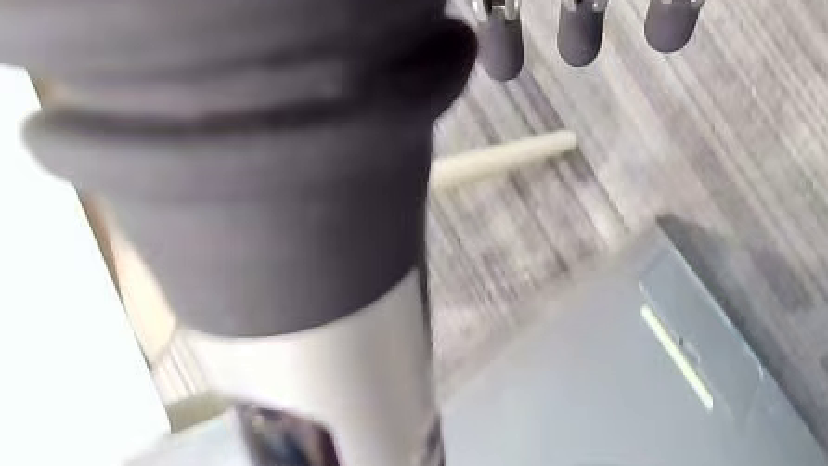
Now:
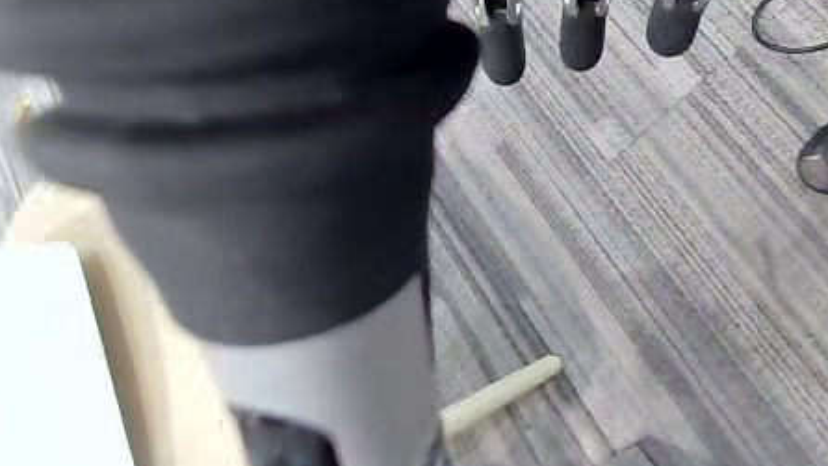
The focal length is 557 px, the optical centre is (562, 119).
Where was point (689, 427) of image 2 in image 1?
[714, 205]
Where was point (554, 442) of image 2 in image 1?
[565, 220]
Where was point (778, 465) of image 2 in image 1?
[812, 241]
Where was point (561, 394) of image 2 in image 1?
[575, 173]
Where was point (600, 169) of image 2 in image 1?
out of view
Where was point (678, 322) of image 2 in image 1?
[712, 90]
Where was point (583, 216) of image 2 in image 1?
out of view
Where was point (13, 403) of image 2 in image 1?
out of view
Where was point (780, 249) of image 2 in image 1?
out of view
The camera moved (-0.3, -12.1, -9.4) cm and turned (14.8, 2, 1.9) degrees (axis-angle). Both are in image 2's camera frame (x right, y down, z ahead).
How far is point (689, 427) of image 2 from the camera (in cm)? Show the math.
Same point in image 1: (714, 205)
Lens distortion: small
Without the rotation = (714, 205) rotated by (-14.8, -2, -1.9) degrees = (709, 355)
Shift in y = 355 - 427 = -72 px
Pixels from centre = 355 - 119 = 236 px
Depth = (focal length * move down - pixels from centre * move ahead) / shift = (557 * (-12.1) - 236 * (-9.4)) / (-72) = (-6739.7 - (-2218.4)) / (-72) = -4521.3 / (-72) = 62.8 cm
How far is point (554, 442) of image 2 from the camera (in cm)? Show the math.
Same point in image 1: (565, 220)
Lens distortion: small
Without the rotation = (565, 220) rotated by (-14.8, -2, -1.9) degrees = (551, 380)
Shift in y = 380 - 442 = -62 px
Pixels from centre = 380 - 119 = 261 px
Depth = (focal length * move down - pixels from centre * move ahead) / shift = (557 * (-12.1) - 261 * (-9.4)) / (-62) = (-6739.7 - (-2453.4)) / (-62) = -4286.3 / (-62) = 69.1 cm
